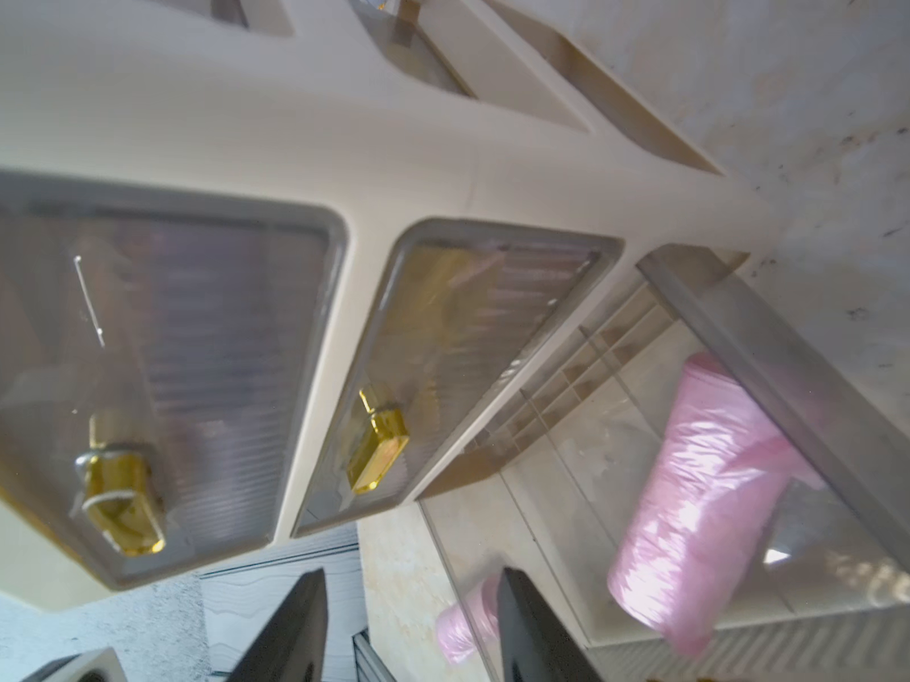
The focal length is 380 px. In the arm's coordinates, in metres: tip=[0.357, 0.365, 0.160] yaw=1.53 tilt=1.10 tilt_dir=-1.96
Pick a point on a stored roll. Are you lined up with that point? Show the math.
Stored roll: pixel (703, 489)
Spot straight below the gripper: (653, 489)
Gap right in the picture ≈ 0.016 m
Gap up in the picture ≈ 0.007 m
Picture right, in the arm's axes = (cos(yaw), sin(yaw)) = (cos(1.53), sin(1.53)) = (0.041, 0.999)
Picture up, in the arm's axes = (-sin(yaw), cos(yaw)) = (-0.999, 0.041)
Move = gap right * picture right + gap up * picture up = 0.016 * (0.041, 0.999) + 0.007 * (-0.999, 0.041) = (-0.006, 0.016) m
New position = tip + move = (0.357, 0.365) + (-0.006, 0.016) = (0.351, 0.381) m
Distance to move = sqrt((-0.006)^2 + 0.016^2) = 0.017 m
Lined up (within 0.02 m)? 0.017 < 0.02, so yes
